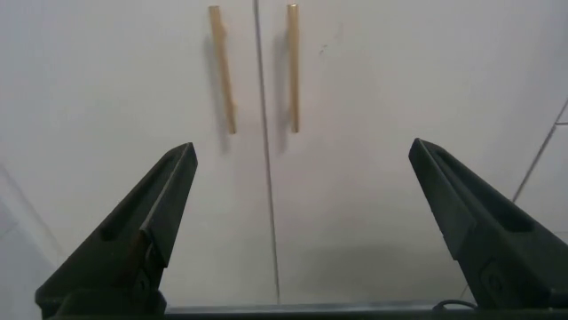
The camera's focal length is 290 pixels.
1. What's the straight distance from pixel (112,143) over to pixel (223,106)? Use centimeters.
17.2cm.
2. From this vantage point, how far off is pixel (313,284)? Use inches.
24.5in.
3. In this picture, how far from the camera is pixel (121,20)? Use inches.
12.1in.
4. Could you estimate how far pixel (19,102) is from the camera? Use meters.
0.363m.
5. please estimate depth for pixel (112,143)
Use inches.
15.8in.
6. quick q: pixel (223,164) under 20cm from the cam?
Nope.
